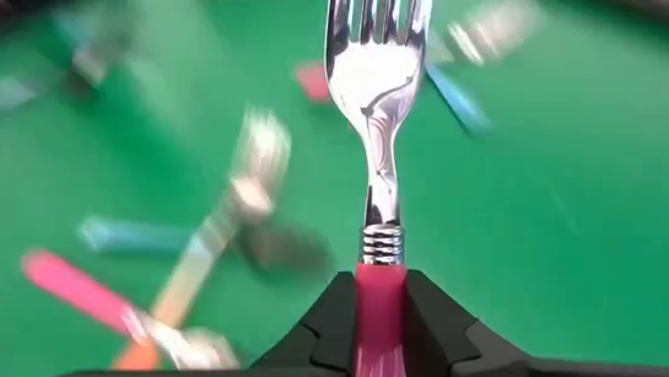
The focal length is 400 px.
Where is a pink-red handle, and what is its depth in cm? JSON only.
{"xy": [48, 270], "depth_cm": 26.3}
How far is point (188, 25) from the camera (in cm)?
42.7
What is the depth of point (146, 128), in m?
0.34
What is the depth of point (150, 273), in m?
0.25
